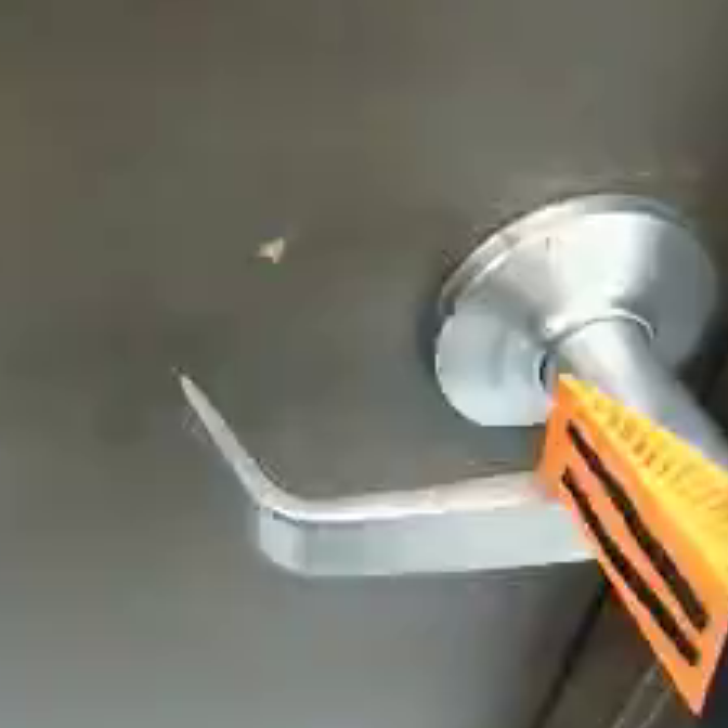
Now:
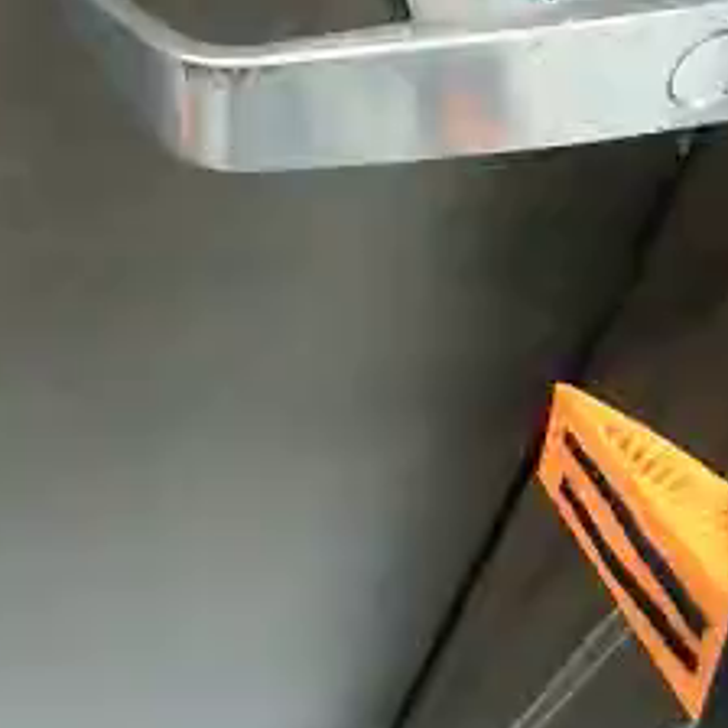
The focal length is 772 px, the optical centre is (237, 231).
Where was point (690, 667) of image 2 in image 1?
on the gripper
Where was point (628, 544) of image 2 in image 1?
on the gripper
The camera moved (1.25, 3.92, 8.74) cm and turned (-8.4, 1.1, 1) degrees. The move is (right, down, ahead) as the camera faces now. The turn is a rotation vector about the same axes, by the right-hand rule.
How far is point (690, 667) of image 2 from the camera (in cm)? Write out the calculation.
In image 1: it moves with the camera, so can't triangulate
Depth by eye ~ 12.4 cm
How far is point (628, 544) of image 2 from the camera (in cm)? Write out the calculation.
In image 1: it moves with the camera, so can't triangulate
Depth by eye ~ 14.4 cm
